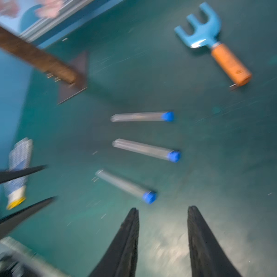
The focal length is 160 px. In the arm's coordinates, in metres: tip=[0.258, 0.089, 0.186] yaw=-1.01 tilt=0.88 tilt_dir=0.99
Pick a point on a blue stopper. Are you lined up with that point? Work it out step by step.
Blue stopper: at (174, 155)
Spot straight below the gripper: (212, 197)
Offset right in the image: about -0.060 m
Offset up in the image: about 0.064 m
Image right, in the arm's axes = (cos(yaw), sin(yaw)) = (cos(-1.01), sin(-1.01)) = (0.532, -0.847)
Image up, in the arm's axes = (-sin(yaw), cos(yaw)) = (0.847, 0.532)
Move = offset right * image right + offset up * image up = -0.060 * (0.532, -0.847) + 0.064 * (0.847, 0.532) = (0.022, 0.085) m
New position = tip + move = (0.258, 0.089) + (0.022, 0.085) = (0.280, 0.174) m
Distance to move = sqrt(0.022^2 + 0.085^2) = 0.088 m
Lined up (within 0.02 m)? 0.088 >= 0.02, so no
